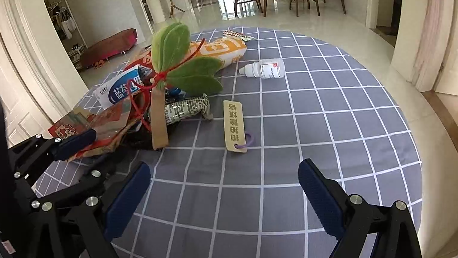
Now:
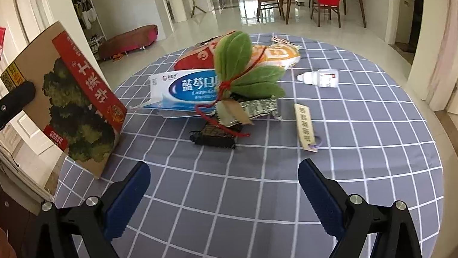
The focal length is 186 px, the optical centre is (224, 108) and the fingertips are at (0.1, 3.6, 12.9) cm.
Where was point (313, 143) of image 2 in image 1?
[241, 143]
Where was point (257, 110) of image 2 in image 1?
[182, 112]
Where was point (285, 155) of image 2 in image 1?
[210, 156]
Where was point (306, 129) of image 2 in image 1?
[235, 127]
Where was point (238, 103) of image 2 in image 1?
[165, 104]
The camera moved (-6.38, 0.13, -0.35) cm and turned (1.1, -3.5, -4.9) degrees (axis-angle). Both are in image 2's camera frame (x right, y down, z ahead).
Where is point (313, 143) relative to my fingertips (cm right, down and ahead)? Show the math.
Same point in image 1: (241, 143)
Lens distortion: too large to triangulate
Depth by eye ≈ 16.5 cm
Right of the camera ≈ 8.6 cm
Down from the camera ≈ 3.4 cm
Offset = (right, down, depth) - fingertips = (8.6, 3.4, 16.5) - (0.1, 3.6, 12.9) = (8.5, -0.2, 3.6) cm
Between the fingers? no
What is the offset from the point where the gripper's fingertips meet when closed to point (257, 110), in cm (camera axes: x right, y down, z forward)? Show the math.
Same point in image 1: (182, 112)
Lens distortion: small
Without the rotation = (182, 112) rotated by (-1.1, 3.5, 4.9) degrees = (193, 112)
Parallax in x = 193 - 257 = -64 px
Pixels from centre = 193 - 224 = -31 px
Depth = (focal length × move right - pixels from centre × move ahead) / parallax = (186 × (-6.38) - (-31) × (-0.35)) / (-64) = (-1186.68 - 10.85) / (-64) = -1197.53 / (-64) = 18.7 cm
Right of the camera = (x - centre x) × depth / focal length = (257 - 224) × 18.7 / 186 = 3.3 cm
Down from the camera = (y - centre y) × depth / focal length = (110 - 108) × 18.7 / 186 = 0.2 cm
Offset = (right, down, depth) - fingertips = (3.3, 0.2, 18.7) - (0.1, 3.6, 12.9) = (3.2, -3.4, 5.8) cm
Between the fingers? no
